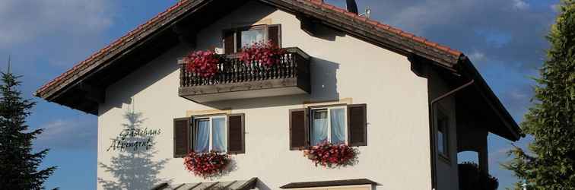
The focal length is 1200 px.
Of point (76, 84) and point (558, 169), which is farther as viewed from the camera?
point (76, 84)

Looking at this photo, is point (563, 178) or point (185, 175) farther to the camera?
point (185, 175)

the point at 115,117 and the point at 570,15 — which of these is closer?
the point at 570,15

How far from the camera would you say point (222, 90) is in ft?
88.4

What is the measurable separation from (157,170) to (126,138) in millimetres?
1191

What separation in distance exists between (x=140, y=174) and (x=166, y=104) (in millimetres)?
1770

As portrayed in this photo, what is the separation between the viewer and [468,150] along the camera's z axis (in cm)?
3303

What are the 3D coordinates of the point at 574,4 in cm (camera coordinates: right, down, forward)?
(574, -180, 2400)

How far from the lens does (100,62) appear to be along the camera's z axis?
1111 inches

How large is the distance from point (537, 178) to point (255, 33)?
308 inches

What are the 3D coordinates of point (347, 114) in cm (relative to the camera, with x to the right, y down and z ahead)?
(134, 43, 2684)

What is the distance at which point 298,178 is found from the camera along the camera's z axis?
27062 millimetres

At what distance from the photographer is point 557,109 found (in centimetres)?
2383

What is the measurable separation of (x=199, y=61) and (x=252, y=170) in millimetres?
2805

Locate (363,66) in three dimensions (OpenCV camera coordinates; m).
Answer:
(1.72, -0.64, 27.05)

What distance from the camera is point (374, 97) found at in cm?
2683

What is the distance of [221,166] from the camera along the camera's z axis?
2759cm

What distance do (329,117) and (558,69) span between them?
5.60m

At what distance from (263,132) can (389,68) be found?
3291mm

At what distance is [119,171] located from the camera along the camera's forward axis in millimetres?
28703

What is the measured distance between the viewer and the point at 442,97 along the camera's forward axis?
86.7ft
